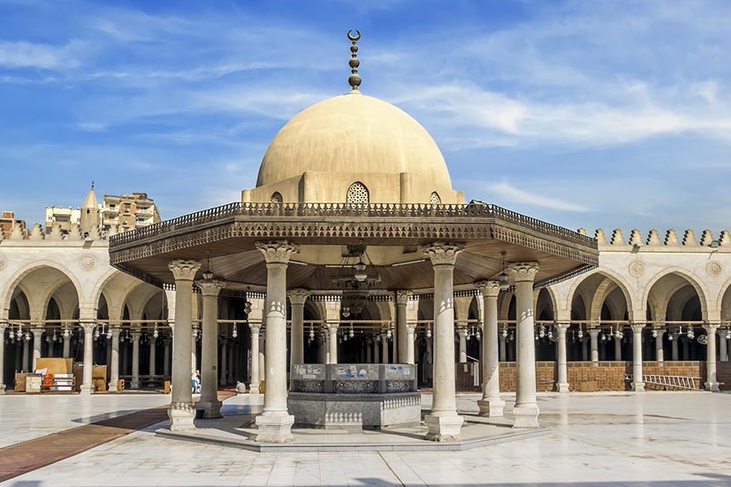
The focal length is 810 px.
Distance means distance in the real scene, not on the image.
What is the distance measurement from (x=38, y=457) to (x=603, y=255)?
30152 mm

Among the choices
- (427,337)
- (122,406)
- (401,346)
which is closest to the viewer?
(401,346)

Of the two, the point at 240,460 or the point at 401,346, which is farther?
the point at 401,346

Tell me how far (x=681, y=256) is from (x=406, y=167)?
79.8 feet

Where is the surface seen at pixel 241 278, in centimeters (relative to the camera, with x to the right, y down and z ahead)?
(-350, 100, 2271)

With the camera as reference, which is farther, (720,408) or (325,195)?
(720,408)

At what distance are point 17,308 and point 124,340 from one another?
20.9ft

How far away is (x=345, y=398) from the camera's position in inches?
707

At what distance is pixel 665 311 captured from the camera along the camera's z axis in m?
42.4

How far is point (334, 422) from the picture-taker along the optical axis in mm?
17917

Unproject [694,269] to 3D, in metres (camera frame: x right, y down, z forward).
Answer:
(15.71, 1.22, 38.98)

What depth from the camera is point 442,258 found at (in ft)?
53.5

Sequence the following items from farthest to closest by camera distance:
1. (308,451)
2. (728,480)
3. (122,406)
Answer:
(122,406) > (308,451) > (728,480)

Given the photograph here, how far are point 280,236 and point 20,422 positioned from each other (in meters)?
11.2

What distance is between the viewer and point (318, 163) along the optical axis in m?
19.2

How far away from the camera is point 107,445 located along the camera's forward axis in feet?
52.8

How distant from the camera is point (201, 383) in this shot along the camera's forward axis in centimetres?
2083

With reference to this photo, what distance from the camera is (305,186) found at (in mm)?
18692

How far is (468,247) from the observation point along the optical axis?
1733cm

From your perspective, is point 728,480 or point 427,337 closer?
point 728,480

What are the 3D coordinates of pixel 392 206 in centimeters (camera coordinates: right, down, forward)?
(56, -79, 1714)

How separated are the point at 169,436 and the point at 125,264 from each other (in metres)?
4.28

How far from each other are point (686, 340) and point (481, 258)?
3256 cm
